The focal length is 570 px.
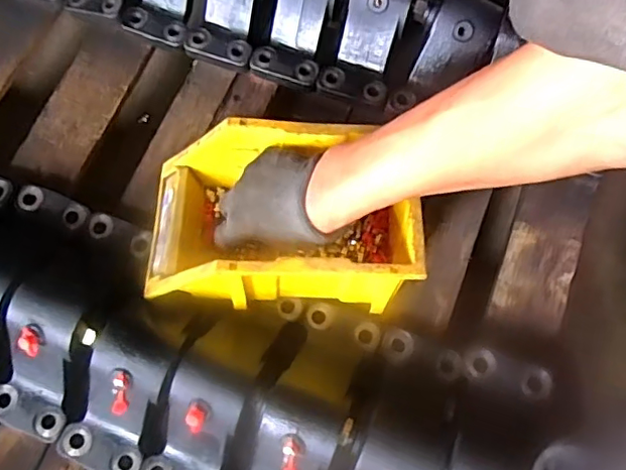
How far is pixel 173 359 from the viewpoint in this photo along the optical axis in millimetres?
508

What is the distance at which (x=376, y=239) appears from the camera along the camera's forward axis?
58.5 centimetres

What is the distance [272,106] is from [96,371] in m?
0.35

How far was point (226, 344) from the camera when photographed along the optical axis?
0.54 m

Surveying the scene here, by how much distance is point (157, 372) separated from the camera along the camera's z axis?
503 mm

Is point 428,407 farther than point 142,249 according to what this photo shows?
Yes

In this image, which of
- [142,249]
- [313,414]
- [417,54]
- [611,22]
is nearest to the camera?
[611,22]

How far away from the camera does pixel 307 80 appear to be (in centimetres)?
66.5

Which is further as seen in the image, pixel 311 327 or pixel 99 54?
pixel 99 54

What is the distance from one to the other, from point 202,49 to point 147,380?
0.39 metres

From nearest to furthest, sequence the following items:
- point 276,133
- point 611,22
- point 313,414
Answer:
point 611,22 < point 313,414 < point 276,133

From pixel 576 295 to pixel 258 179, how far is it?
459mm

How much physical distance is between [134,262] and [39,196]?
13.3 centimetres

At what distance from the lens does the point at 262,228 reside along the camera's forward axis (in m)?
0.50

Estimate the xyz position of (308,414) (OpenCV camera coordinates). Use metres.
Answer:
(-0.004, 0.152, 0.489)

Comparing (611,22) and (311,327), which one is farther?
(311,327)

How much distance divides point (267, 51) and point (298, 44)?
0.126 feet

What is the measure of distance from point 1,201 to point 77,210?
0.269ft

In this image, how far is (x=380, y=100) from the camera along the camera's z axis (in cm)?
65.0

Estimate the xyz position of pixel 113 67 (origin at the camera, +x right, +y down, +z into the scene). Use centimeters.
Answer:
(-23.9, -20.1, 68.6)

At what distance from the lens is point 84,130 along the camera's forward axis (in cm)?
65.7

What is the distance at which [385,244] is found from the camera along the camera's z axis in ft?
1.90

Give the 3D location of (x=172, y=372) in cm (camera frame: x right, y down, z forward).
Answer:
(-12.6, 12.4, 51.4)
